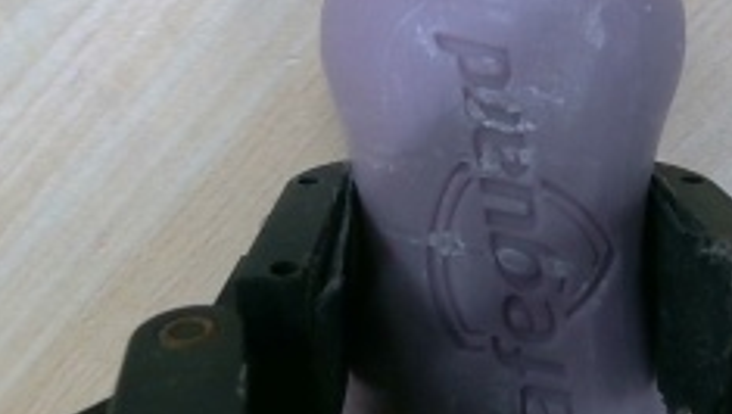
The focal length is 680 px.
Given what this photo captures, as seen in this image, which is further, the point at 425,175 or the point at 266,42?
the point at 266,42

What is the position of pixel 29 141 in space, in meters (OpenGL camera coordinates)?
(-0.064, 0.013, -0.136)

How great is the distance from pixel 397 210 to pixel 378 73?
0.017 metres

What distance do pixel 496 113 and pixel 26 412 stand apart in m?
0.129

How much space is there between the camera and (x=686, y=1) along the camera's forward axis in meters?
0.116

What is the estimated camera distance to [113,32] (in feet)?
0.419

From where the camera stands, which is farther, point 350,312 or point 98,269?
point 98,269

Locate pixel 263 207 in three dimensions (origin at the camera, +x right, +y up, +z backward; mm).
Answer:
(-20, 0, -136)

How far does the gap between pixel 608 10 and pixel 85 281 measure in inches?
4.54

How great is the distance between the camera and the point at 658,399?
0.282 feet

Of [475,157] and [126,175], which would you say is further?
[126,175]

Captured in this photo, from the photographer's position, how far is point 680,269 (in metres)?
0.079

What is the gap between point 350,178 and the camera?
0.095 m

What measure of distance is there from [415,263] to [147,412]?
35 mm

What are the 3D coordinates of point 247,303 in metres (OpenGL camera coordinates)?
(-0.012, -0.010, -0.074)

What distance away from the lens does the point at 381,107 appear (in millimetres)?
82

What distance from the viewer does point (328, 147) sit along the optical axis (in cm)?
13.1

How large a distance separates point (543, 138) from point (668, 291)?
26 mm

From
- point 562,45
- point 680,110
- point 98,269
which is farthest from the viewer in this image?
point 98,269

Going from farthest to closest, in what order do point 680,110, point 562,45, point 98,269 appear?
1. point 98,269
2. point 680,110
3. point 562,45

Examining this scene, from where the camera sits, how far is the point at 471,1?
0.247 ft

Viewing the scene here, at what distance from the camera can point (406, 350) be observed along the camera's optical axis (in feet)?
0.275

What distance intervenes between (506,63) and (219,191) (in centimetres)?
7.6
